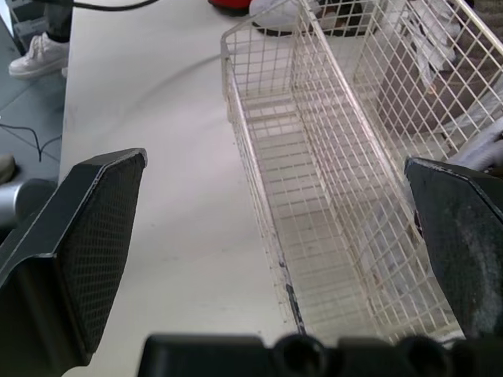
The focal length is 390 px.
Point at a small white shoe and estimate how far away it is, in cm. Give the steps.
Location: (46, 56)
Opposite edges: (32, 39), (44, 74)
Apparent span = sqrt((44 - 32)^2 + (74 - 39)^2) = 37 px
Physical span ≈ 10.6 cm
Distance from the camera = focal length * physical span / apparent span = 390 * 10.6 / 37 = 111.7 cm
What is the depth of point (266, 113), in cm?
40.7
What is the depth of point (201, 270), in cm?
31.5
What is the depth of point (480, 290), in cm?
7.1
